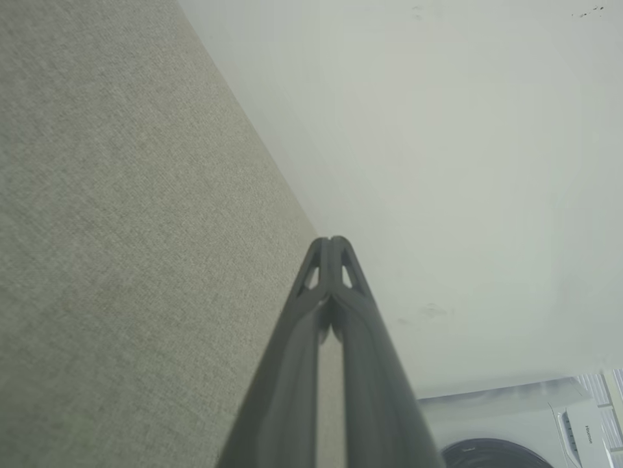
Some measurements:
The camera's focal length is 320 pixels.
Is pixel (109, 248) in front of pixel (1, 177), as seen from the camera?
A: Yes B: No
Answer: B
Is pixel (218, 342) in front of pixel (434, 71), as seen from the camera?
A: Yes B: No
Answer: A
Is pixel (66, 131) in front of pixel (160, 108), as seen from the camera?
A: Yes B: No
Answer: A
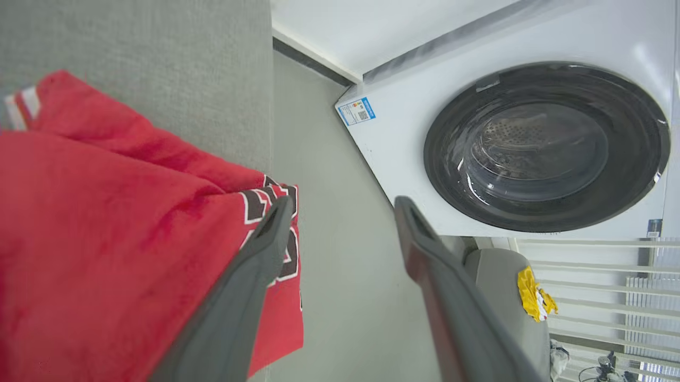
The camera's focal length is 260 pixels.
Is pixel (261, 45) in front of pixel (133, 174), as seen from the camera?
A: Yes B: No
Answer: B
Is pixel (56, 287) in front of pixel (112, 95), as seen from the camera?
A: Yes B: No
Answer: A
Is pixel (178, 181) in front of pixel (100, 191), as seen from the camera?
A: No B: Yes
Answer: A
